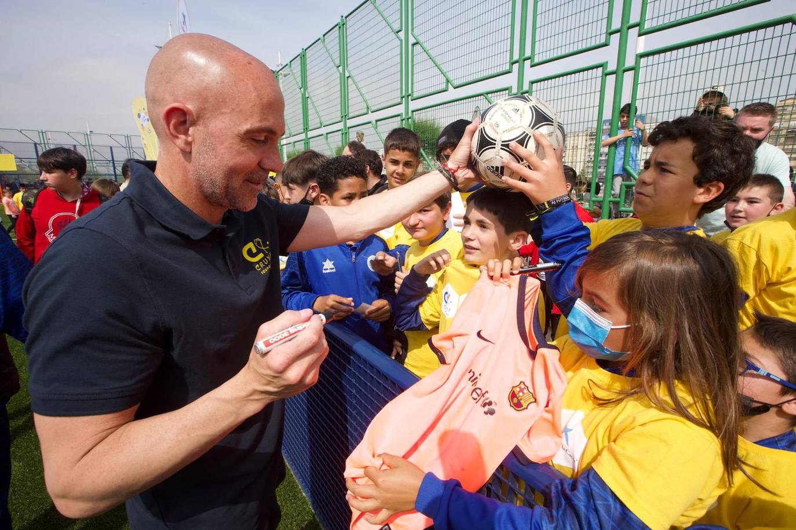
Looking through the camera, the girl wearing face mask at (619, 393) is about 76 cm away.
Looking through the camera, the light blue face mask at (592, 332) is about 82 cm away.
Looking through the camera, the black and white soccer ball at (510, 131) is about 96 cm away.
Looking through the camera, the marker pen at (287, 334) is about 64 cm away.
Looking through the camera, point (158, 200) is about 75 cm away.
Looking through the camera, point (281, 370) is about 64 cm away.
